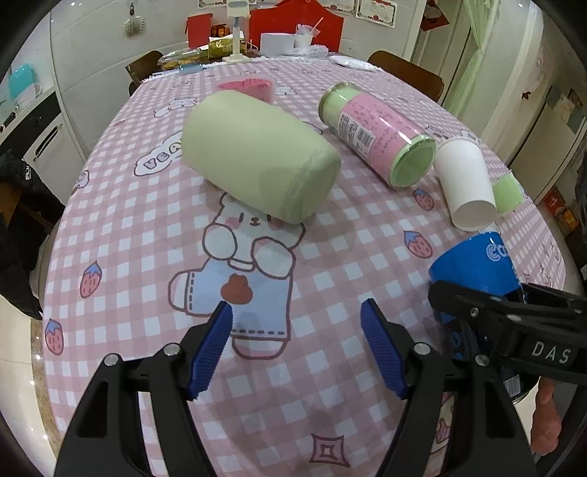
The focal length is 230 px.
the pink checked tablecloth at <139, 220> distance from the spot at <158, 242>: 4 cm
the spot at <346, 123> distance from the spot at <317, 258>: 15 cm
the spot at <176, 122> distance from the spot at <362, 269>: 31 cm
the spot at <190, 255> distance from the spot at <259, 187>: 7 cm
